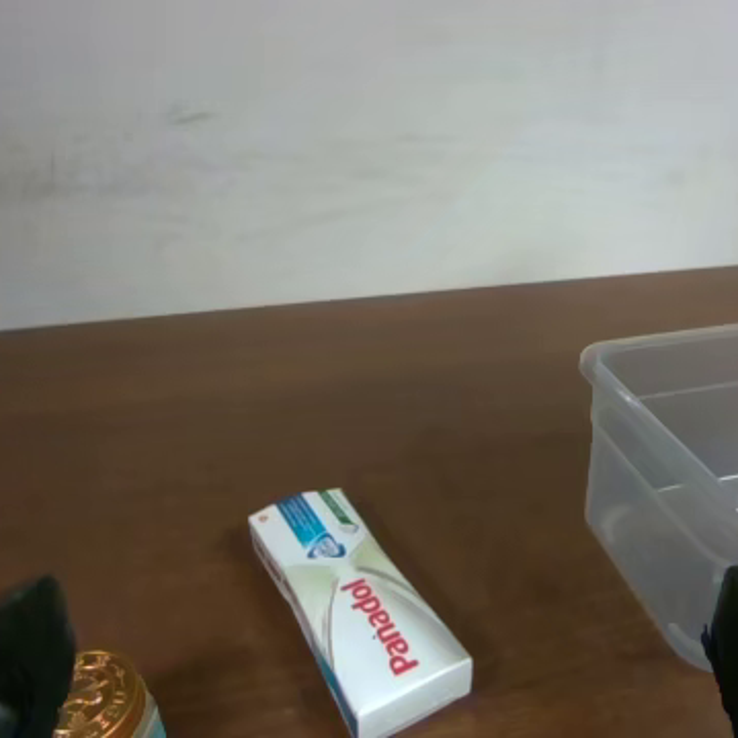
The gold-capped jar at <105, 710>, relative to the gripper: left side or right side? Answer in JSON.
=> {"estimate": "left"}
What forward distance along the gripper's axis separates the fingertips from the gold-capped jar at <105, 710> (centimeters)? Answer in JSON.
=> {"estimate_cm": 7.0}
